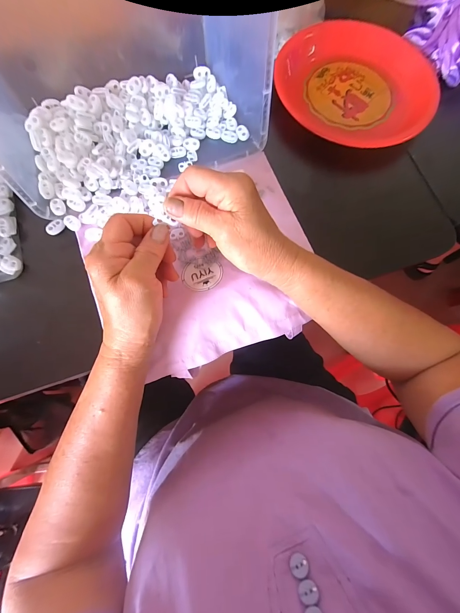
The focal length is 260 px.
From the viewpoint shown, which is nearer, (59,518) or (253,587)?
(253,587)

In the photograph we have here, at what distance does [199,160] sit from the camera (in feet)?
1.123

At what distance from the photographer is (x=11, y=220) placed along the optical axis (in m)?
0.306

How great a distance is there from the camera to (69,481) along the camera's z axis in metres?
0.228

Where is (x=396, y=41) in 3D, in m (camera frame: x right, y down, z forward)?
(0.250, -0.396, 0.390)

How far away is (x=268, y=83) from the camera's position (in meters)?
0.283

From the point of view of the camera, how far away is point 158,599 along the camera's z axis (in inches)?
6.78

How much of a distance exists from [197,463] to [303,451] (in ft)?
0.418

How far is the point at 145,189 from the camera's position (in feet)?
1.052

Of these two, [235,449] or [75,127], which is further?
[75,127]

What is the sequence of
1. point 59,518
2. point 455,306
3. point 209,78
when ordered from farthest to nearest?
point 455,306 > point 209,78 > point 59,518

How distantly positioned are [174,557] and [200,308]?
20.4 centimetres

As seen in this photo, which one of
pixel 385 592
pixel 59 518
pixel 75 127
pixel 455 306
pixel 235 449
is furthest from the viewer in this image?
pixel 455 306

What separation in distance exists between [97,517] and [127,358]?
0.150 meters

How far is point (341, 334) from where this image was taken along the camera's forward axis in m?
0.281

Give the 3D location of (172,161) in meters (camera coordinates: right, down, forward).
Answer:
(-0.074, -0.188, 0.338)

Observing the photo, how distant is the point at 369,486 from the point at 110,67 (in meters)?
0.519

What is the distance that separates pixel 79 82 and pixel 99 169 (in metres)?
0.125

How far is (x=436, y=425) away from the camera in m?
0.235

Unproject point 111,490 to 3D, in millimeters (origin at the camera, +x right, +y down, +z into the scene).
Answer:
(-114, 176, 250)

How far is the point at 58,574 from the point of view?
8.74 inches

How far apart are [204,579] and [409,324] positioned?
27.8cm
